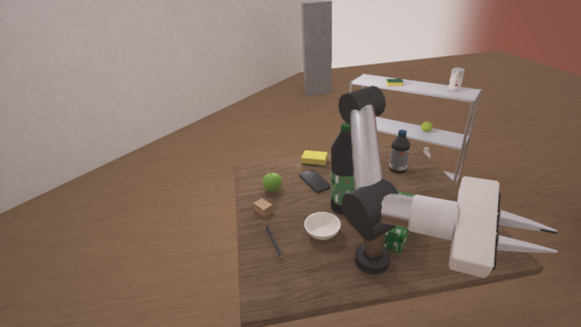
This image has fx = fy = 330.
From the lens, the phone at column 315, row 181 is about 1273mm away.
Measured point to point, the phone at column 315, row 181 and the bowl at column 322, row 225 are 246mm apart.
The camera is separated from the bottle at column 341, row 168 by 1017mm.
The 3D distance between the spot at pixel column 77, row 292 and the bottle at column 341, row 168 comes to 1896mm.
